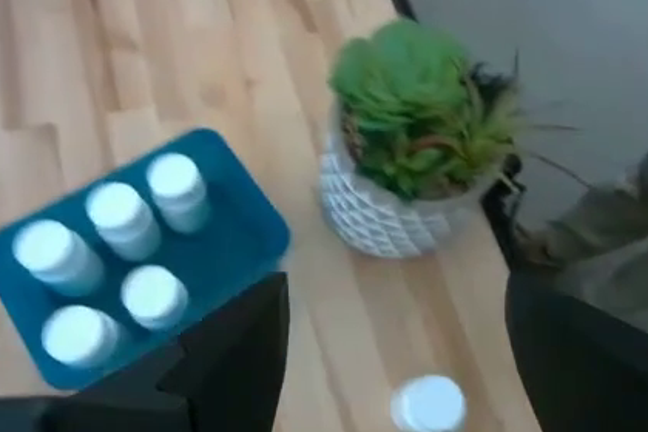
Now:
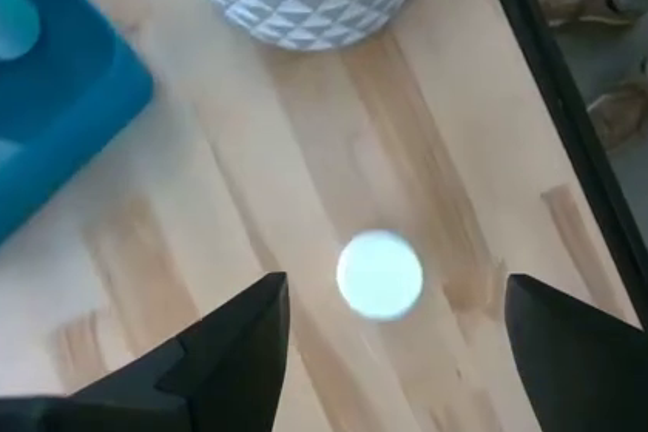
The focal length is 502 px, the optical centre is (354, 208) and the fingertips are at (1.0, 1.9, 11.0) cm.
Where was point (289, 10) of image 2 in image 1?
[374, 227]
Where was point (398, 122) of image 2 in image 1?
[435, 311]
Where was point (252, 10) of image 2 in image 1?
[352, 219]
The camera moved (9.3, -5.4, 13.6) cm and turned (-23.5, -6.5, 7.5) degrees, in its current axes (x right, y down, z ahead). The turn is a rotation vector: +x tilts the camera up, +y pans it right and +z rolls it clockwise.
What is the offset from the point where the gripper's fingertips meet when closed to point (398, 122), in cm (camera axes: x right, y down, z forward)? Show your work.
Same point in image 1: (435, 311)
Lens distortion: small
With the camera's turn undone = (435, 311) rotated by (23.5, 6.5, -7.5) degrees = (495, 87)
Parallax in x = 495 - 398 = 97 px
Pixels from centre = 495 - 354 = 141 px
Depth = (focal length × move right - pixels from centre × move ahead) / parallax = (502 × 9.3 - 141 × 13.6) / 97 = (4668.6 - 1917.6) / 97 = 2751 / 97 = 28.4 cm
Right of the camera = (x - centre x) × depth / focal length = (398 - 354) × 28.4 / 502 = 2.5 cm
Down from the camera = (y - centre y) × depth / focal length = (122 - 208) × 28.4 / 502 = -4.9 cm
Offset = (right, down, depth) - fingertips = (2.5, -4.9, 28.4) - (1.0, 1.9, 11.0) = (1.5, -6.8, 17.4) cm
Would the fingertips close on that exact spot? no
